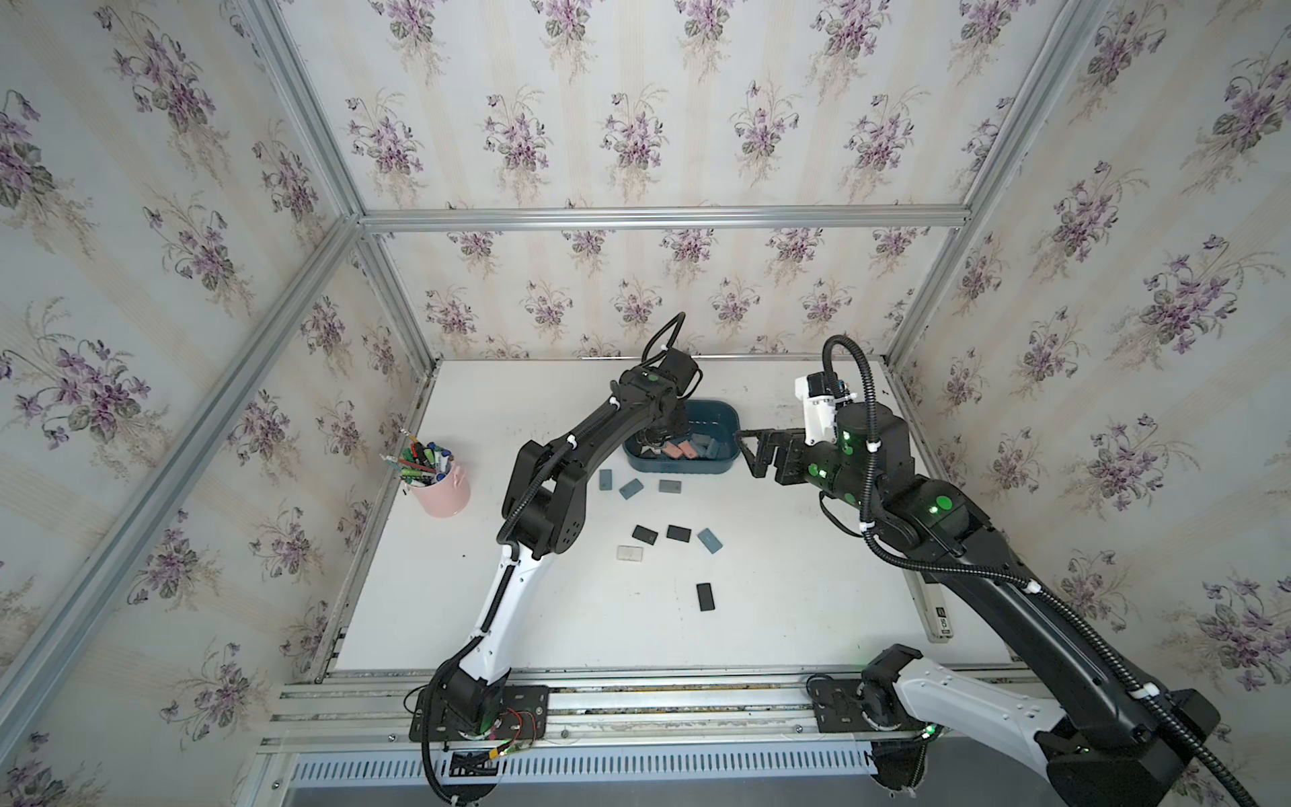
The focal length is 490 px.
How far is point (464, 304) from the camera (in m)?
1.133
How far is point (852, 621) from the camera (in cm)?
83.6
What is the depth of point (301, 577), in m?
0.813
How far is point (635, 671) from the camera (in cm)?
80.1
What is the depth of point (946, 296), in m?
1.077
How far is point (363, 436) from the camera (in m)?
0.993
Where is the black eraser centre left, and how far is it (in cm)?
(641, 532), 92.7 cm
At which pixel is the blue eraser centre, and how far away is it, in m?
(713, 545), 0.911 m
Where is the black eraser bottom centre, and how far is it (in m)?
(705, 596), 0.851 m
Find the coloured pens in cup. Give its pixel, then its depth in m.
(421, 465), 0.906 m
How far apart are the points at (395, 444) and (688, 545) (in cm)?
69.2
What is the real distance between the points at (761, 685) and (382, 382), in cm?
95.8
